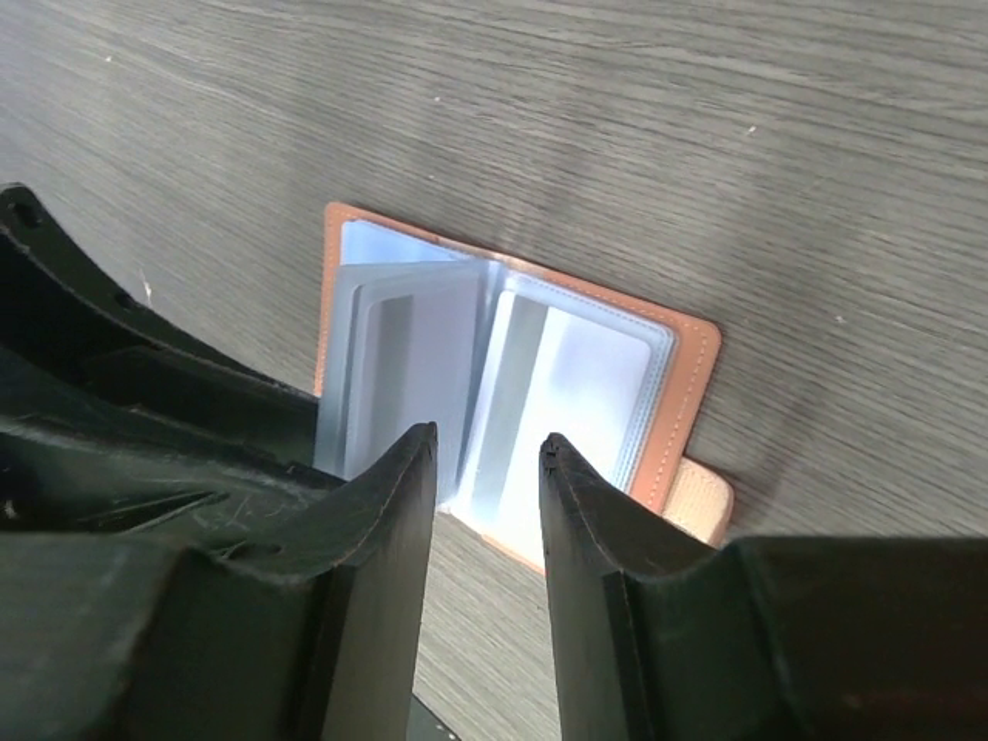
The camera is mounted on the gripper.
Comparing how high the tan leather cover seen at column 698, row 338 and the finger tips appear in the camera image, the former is higher.
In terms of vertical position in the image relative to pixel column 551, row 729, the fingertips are further up.
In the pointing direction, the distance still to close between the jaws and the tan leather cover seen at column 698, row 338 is 3.3cm.
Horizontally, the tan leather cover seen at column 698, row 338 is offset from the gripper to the right.
